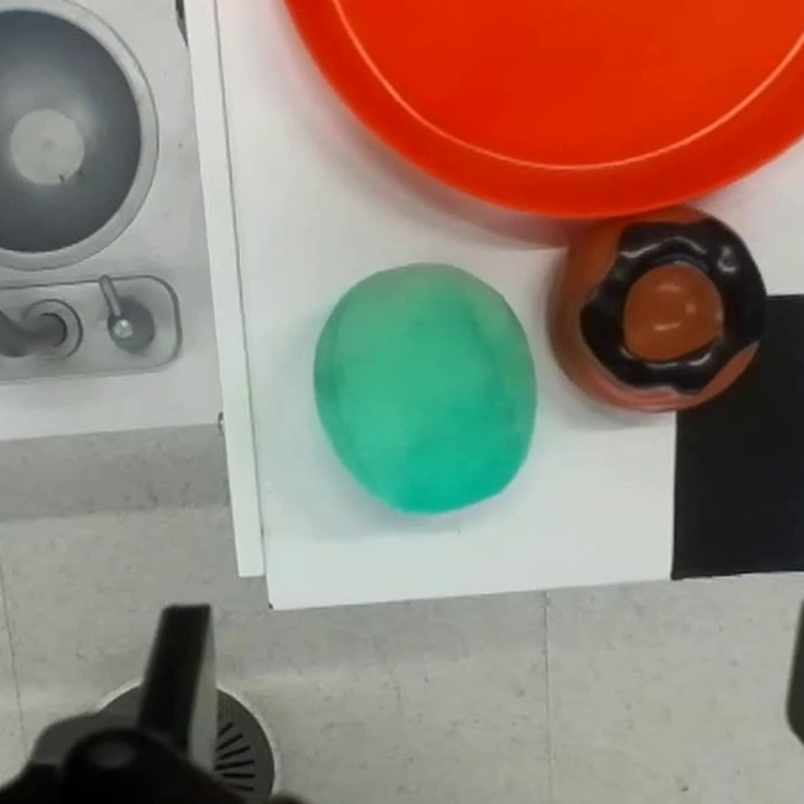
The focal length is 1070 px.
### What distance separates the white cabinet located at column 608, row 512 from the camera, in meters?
approx. 0.343 meters

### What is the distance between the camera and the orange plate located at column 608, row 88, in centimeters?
approx. 30.9 centimeters

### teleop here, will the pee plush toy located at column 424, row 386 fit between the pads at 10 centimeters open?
yep

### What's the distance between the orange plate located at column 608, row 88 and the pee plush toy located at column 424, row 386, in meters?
approx. 0.110 meters

